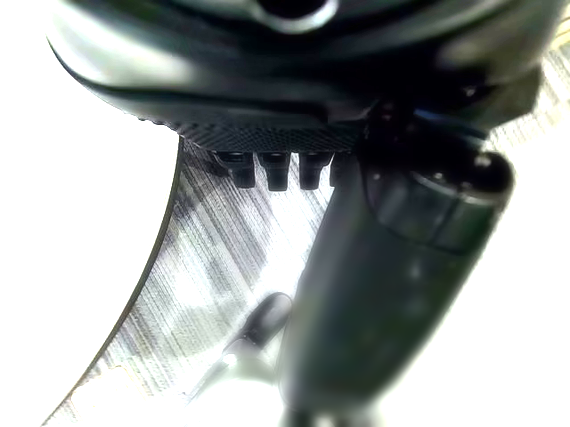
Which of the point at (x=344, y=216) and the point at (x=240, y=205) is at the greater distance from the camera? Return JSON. {"value": "point at (x=240, y=205)"}
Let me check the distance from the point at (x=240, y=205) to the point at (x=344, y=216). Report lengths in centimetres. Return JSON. {"value_cm": 58.9}
